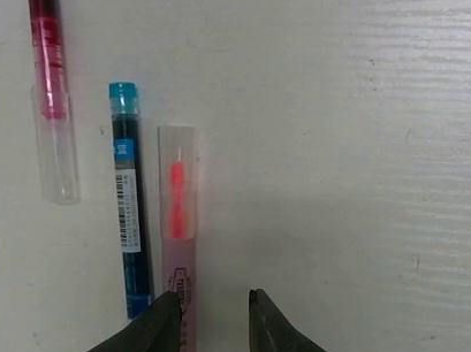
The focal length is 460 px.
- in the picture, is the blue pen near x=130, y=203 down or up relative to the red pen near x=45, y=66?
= down
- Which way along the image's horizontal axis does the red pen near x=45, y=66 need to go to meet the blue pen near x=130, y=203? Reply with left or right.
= right
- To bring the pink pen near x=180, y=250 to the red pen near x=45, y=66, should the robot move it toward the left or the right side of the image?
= left
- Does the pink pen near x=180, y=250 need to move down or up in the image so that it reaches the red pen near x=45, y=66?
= up
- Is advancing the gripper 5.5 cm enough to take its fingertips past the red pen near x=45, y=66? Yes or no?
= no
